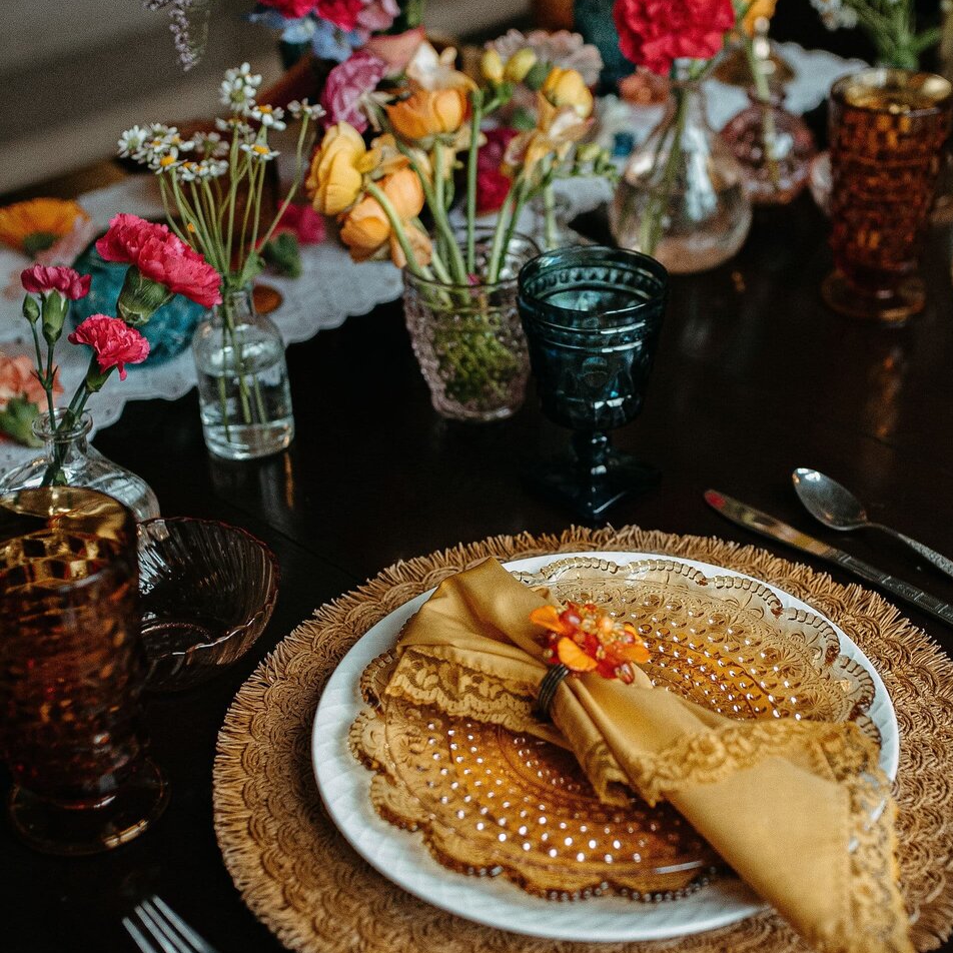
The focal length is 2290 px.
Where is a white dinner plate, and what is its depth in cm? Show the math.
Pixel: (498, 891)
Endpoints: (324, 799), (892, 777)
Apparent size = √((892 - 324)² + (799 - 777)²) = 568 px
Actual size ≈ 25.3 cm
Distance from the camera = focal length × actual size / apparent size = 2290 × 25.3 / 568 = 102.0 cm
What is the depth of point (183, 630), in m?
1.22
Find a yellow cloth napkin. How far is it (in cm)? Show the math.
Pixel: (687, 761)
Endpoints: (420, 610), (903, 905)
Apparent size = √((903 - 420)² + (905 - 610)²) = 566 px
Actual size ≈ 25.4 cm
Distance from the camera = focal length × actual size / apparent size = 2290 × 25.4 / 566 = 102.8 cm
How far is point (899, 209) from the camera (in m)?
1.51
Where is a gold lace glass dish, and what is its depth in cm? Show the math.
Pixel: (543, 779)
Endpoints: (398, 826), (827, 625)
Apparent size = √((827 - 398)² + (826 - 625)²) = 474 px
Actual size ≈ 22.6 cm
Distance from the camera = focal length × actual size / apparent size = 2290 × 22.6 / 474 = 109.2 cm
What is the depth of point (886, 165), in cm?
149.3
